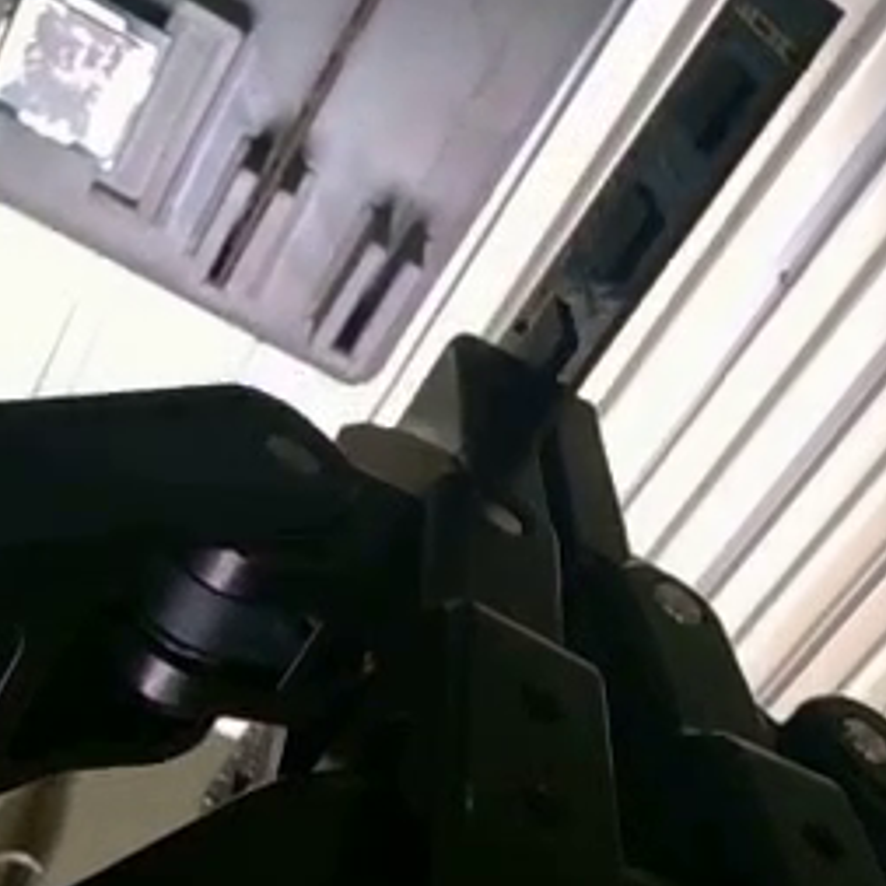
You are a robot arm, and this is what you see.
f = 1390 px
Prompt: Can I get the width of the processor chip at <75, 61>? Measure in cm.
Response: 3.7

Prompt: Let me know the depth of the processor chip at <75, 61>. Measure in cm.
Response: 32.7

